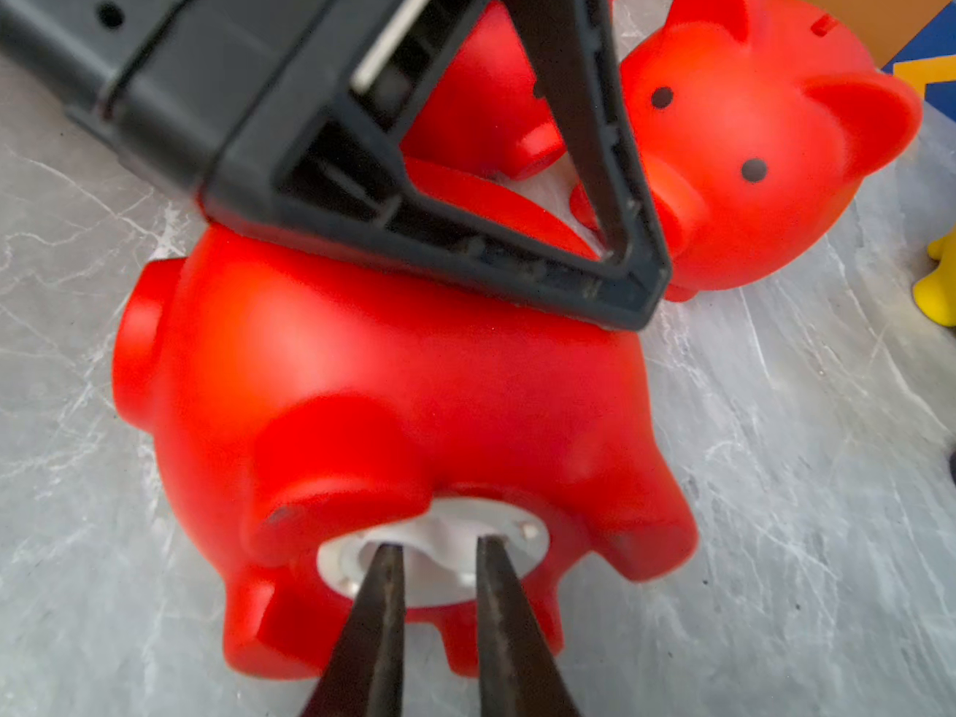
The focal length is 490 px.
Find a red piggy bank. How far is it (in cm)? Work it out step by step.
Position in the image: (765, 112)
Edges: (635, 49), (827, 230)
Apparent size = √((827 - 635)² + (230 - 49)²) = 264 px
True size ≈ 9.0 cm
Depth = focal length × true size / apparent size = 490 × 9.0 / 264 = 16.7 cm
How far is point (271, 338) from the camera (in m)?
0.074
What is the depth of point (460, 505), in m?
0.083
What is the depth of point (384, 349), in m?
0.074
